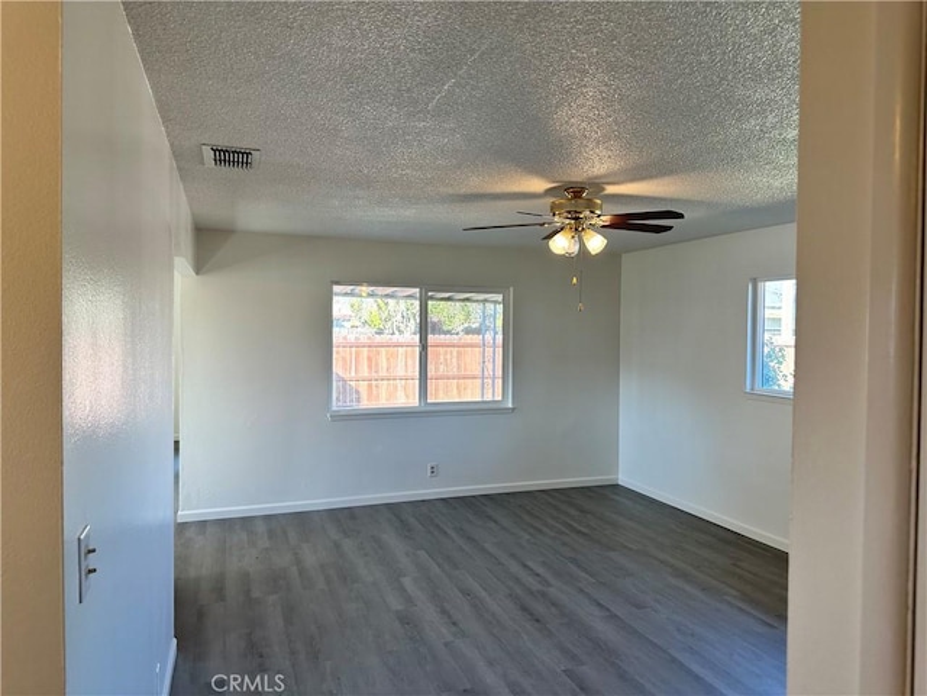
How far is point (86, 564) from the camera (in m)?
1.045
